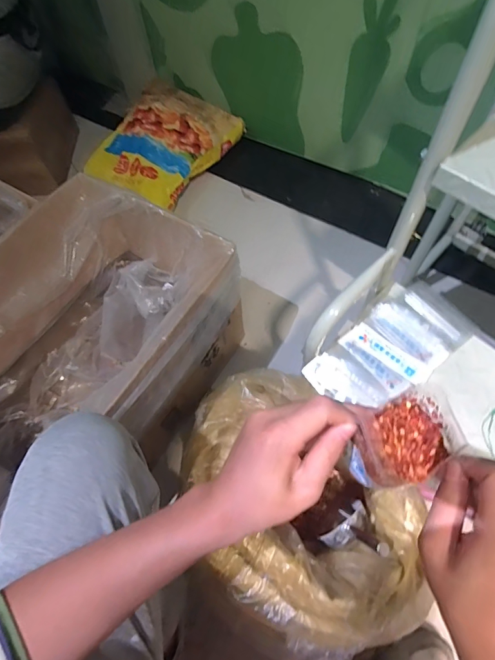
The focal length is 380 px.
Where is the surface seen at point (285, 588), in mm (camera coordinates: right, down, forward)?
(49, 340, 498)

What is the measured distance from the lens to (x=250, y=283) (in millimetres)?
964

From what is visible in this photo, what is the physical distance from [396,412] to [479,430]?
34.0 cm

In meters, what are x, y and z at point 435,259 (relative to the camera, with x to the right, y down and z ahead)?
(0.475, -0.179, 0.959)

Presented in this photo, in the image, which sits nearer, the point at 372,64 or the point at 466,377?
the point at 466,377

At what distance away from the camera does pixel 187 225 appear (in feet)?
2.081

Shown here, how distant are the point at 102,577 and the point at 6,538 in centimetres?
13.0

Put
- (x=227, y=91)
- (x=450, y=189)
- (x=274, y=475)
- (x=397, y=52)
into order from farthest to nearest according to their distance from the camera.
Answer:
(x=227, y=91) → (x=397, y=52) → (x=450, y=189) → (x=274, y=475)

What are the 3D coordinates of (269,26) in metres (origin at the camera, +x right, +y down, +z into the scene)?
(0.057, -0.775, 0.967)

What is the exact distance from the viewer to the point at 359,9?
0.828 m

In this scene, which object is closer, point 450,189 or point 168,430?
point 450,189

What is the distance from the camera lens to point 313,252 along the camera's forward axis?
999 mm

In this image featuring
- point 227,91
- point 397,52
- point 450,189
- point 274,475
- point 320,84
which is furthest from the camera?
point 227,91

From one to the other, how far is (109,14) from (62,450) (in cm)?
137.2

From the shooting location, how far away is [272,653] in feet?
1.704

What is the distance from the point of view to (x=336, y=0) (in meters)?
0.862

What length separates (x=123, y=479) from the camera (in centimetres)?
36.9

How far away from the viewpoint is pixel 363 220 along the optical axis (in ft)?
3.612

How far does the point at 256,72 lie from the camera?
41.73 inches

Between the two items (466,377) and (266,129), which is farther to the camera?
(266,129)

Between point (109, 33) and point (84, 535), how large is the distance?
1454 millimetres

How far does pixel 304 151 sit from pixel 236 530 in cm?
113.9

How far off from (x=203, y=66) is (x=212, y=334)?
911 mm
